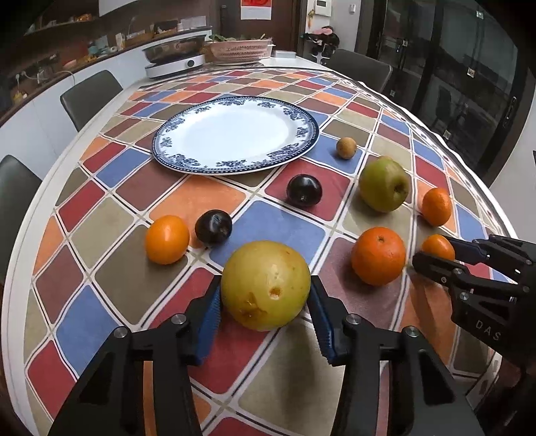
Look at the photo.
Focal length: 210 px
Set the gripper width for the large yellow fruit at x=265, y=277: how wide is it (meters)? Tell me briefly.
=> It measures about 0.043 m.
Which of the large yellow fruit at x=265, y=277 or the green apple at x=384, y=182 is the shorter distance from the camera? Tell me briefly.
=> The large yellow fruit is nearer.
